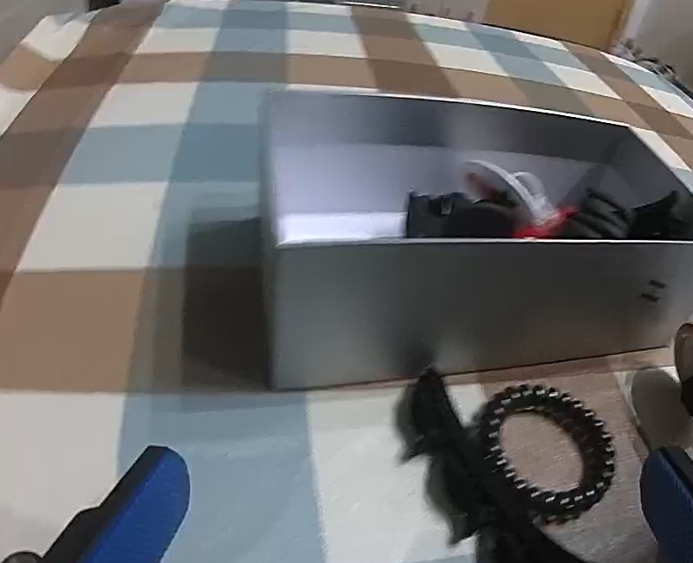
[request] How far does the camera sit from point x=22, y=138? Tell me briefly.
[reply] Looking through the camera, point x=22, y=138 is about 10.9 inches away.
[request] Where along the depth axis is point x=169, y=123, counting from the camera? Tell me briefly.
[reply] The range from the camera to point x=169, y=123 is 11.8 inches.
[request] If you stretched a string from point x=147, y=522 straight to point x=628, y=114, how long would it be? Answer in a sentence.
[reply] Measured point to point, point x=147, y=522 and point x=628, y=114 are 19.2 inches apart.
[request] Which is farther from the spot the photo was taken from, point x=147, y=522 or point x=442, y=137? Answer in a sentence.
[reply] Of point x=147, y=522 and point x=442, y=137, the one sitting further away is point x=442, y=137.
[request] Can you estimate how far point x=442, y=137 is from point x=169, y=123? Answer in a sentence.
[reply] Measured point to point, point x=169, y=123 and point x=442, y=137 are 6.6 inches apart.
[request] Between point x=583, y=498 and point x=22, y=138, what's the distance? Tell me briefly.
[reply] The distance from point x=583, y=498 to point x=22, y=138 is 13.5 inches.
[request] Tell me the distance from the camera to point x=628, y=114. Answer in a sentence.
[reply] The estimated depth of point x=628, y=114 from the camera is 16.6 inches.
